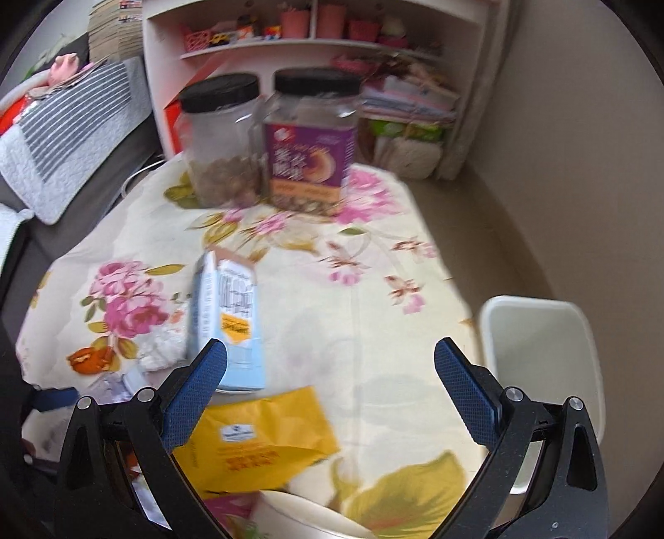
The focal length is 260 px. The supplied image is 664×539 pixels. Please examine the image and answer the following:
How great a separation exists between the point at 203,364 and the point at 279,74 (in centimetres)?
25.9

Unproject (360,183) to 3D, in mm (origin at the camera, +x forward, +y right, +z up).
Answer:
(354, 40, 127)

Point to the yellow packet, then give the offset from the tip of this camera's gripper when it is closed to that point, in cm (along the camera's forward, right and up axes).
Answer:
(256, 443), offset (1.2, -5.4, -8.3)

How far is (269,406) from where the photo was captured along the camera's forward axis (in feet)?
0.54

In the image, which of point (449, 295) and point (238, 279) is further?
point (449, 295)

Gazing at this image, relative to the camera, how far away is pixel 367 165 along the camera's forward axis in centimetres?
86.3

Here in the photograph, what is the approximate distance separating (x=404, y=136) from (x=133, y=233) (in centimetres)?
76.1

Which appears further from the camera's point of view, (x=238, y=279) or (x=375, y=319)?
(x=375, y=319)

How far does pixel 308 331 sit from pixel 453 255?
0.57 meters

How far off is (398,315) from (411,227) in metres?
0.13

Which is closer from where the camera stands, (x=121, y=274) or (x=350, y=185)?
(x=121, y=274)

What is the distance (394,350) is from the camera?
8.31 inches

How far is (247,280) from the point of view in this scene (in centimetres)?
21.2

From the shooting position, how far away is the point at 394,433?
0.550ft

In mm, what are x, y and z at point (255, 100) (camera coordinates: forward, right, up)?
(215, -80, 177)

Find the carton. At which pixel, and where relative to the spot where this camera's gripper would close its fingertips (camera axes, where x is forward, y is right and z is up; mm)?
(228, 319), offset (47, -78, 0)

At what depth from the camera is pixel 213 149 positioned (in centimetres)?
23.4

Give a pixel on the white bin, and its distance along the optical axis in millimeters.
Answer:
(539, 361), 306 millimeters

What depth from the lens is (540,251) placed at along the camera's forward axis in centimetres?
53.1

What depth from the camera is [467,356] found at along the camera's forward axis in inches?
8.30
